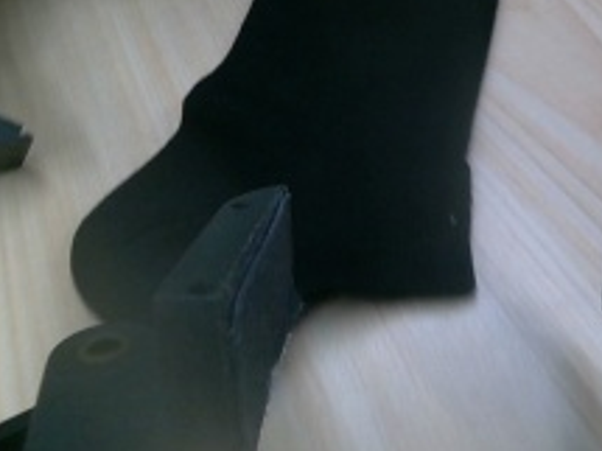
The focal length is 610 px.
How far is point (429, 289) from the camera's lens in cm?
14.0

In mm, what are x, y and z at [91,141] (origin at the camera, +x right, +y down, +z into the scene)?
(-62, -26, 195)

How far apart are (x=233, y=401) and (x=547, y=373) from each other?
0.08 meters

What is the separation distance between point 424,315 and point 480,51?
8.4 cm

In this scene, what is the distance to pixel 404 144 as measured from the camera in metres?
0.16

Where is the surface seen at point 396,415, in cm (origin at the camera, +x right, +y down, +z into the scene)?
(2.0, 4.0, 12.9)

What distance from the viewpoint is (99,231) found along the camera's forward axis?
17.1 cm

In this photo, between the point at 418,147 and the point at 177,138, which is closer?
the point at 418,147

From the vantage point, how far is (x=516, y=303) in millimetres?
134

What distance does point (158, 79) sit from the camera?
0.20m

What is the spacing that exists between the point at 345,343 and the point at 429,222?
3.6 centimetres

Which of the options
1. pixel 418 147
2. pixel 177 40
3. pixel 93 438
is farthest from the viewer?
pixel 177 40

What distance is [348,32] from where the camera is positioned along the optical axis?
187 mm

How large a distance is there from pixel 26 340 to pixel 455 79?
0.427 feet

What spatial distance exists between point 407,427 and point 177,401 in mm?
69

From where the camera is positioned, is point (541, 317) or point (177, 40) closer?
point (541, 317)

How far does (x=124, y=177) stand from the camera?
0.18 metres

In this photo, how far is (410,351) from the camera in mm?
135

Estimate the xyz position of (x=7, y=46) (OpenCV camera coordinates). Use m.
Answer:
(-0.101, -0.063, 0.226)

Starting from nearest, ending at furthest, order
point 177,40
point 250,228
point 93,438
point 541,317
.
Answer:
point 93,438, point 250,228, point 541,317, point 177,40

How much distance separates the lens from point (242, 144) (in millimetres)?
176

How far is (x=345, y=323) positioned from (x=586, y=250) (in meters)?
0.06

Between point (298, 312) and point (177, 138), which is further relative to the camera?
point (177, 138)
